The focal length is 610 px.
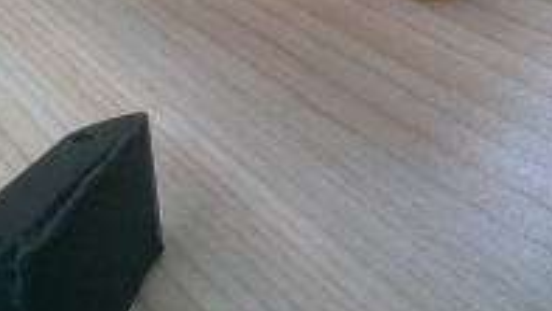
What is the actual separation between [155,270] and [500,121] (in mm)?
65

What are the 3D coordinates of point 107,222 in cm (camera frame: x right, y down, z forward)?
(-1.9, 0.8, 7.6)

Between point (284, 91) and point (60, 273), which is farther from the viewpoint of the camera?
point (284, 91)

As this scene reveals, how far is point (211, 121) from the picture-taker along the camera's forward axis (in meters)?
0.114

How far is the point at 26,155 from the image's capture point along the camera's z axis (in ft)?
0.378

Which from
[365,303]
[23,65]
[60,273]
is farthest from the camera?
[23,65]

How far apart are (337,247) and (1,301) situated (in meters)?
0.054

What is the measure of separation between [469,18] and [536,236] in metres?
0.045

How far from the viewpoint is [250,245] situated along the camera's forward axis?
10.4 cm

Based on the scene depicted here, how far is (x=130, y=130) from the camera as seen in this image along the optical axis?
8.2 cm

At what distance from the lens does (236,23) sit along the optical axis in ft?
0.401

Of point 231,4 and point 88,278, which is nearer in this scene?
point 88,278

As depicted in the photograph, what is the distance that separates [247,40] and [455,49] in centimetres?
4.1

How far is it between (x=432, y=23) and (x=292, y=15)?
0.092 feet

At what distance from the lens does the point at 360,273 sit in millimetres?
100

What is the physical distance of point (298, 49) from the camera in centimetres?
11.8

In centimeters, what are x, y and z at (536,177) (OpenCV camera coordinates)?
(4.5, 0.4, 10.2)

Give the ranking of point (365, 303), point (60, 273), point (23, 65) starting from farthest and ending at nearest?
point (23, 65) > point (365, 303) > point (60, 273)

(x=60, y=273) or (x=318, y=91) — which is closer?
(x=60, y=273)

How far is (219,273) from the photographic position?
103 mm

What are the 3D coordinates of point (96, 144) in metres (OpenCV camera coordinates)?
(-0.022, -0.002, 0.080)

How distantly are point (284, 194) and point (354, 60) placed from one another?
30 mm

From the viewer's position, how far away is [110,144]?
7.9 cm
